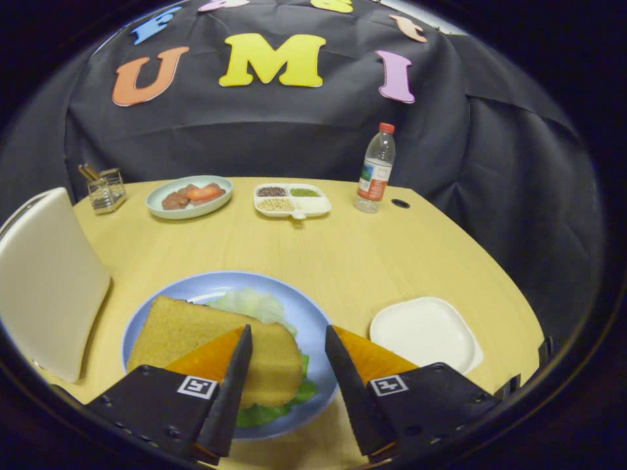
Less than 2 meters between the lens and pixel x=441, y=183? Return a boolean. True
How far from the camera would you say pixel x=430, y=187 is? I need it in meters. 0.828 meters
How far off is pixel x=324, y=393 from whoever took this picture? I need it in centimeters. 11.7 centimeters
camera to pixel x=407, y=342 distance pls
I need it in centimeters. 18.5 centimeters
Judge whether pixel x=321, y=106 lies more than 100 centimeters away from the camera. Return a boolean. False
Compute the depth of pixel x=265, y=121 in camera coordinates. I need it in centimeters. 59.3 centimeters
